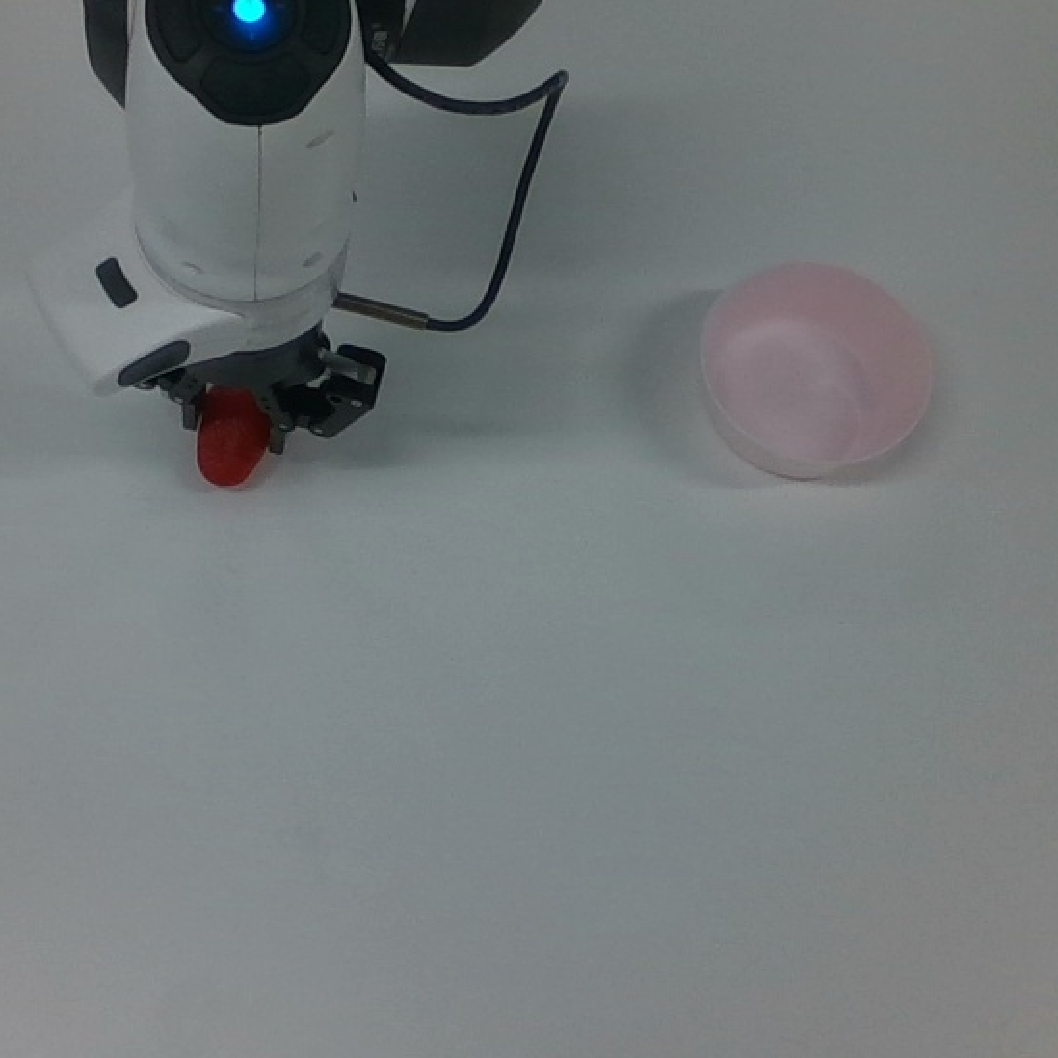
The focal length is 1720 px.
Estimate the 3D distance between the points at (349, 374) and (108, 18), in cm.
23.2
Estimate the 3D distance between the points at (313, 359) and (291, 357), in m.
0.031
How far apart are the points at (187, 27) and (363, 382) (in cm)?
27.0
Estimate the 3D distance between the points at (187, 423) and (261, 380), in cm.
13.4
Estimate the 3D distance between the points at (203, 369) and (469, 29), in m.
0.193
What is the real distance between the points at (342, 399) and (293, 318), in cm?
11.8
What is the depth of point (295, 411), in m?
0.841
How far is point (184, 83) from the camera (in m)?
0.560
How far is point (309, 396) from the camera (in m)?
0.847
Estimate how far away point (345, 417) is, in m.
0.820
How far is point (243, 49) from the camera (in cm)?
56.0
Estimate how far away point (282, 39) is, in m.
0.562
